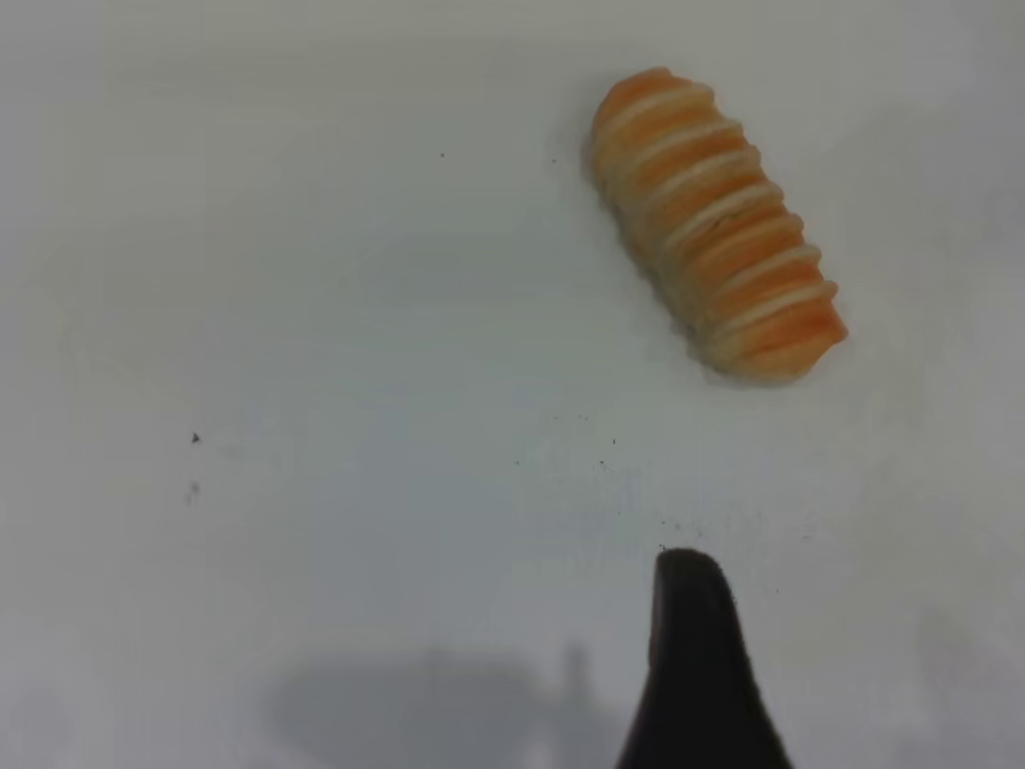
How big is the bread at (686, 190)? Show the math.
Real size ≈ 14.6 cm
Edge pixels: (620, 84), (802, 374)
Size in the image = √((802 − 620)² + (374 − 84)²) = 342 px
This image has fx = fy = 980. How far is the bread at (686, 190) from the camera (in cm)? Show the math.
Depth = focal length × real size / size in the image = 980 × 14.6 / 342 = 41.8 cm
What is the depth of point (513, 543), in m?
0.40
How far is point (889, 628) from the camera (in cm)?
39.9
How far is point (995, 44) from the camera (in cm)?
47.9
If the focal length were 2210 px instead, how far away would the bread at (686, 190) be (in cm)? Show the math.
Depth = focal length × real size / size in the image = 2210 × 14.6 / 342 = 94.3 cm
